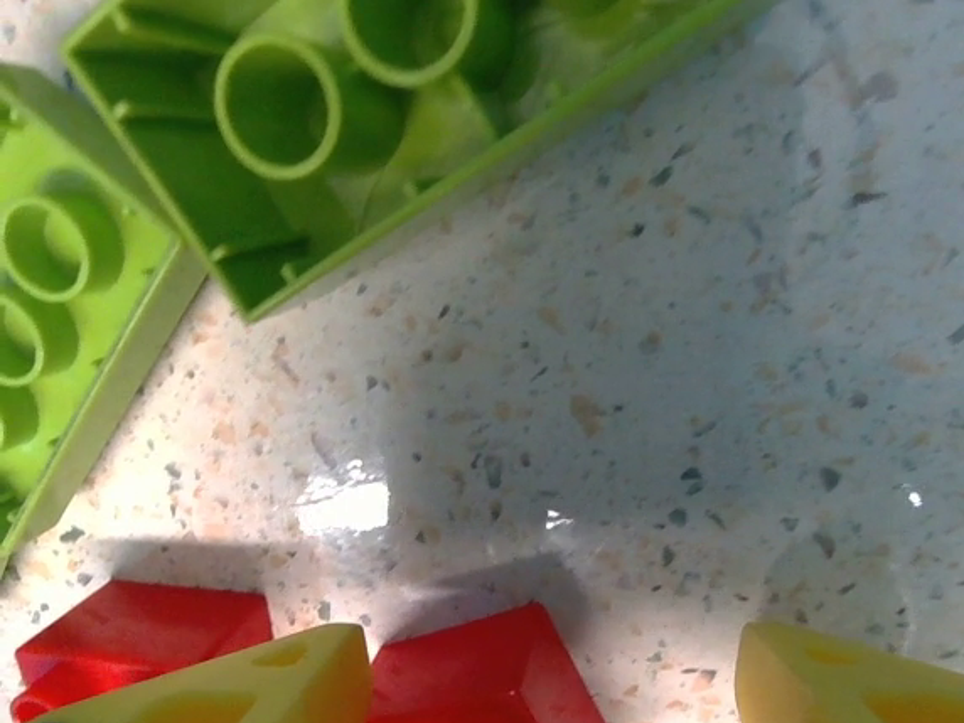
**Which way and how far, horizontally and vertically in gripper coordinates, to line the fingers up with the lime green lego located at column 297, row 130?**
It's 2.8 centimeters left and 6.8 centimeters up in the gripper's frame.

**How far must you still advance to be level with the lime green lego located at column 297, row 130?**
Something like 1.0 centimeters.

